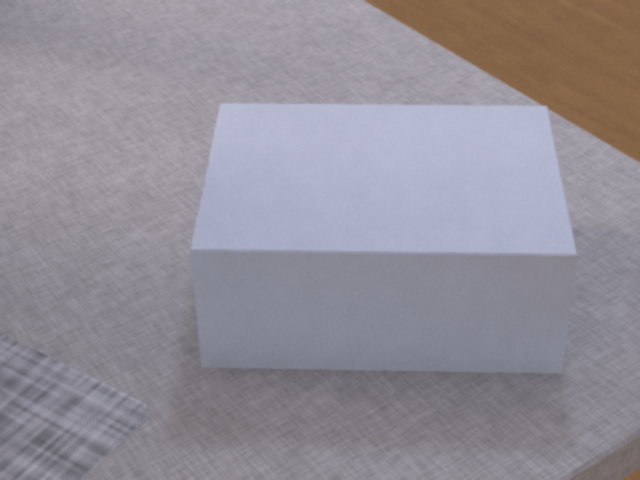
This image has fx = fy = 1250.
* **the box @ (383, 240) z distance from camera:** 59.3cm.
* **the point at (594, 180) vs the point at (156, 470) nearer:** The point at (156, 470).
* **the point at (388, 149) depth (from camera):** 65.7cm.
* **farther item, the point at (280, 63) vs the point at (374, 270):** The point at (280, 63).
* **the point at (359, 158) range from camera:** 65.0cm.
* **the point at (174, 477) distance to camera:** 57.7cm.
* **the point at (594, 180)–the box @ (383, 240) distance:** 22.4cm.
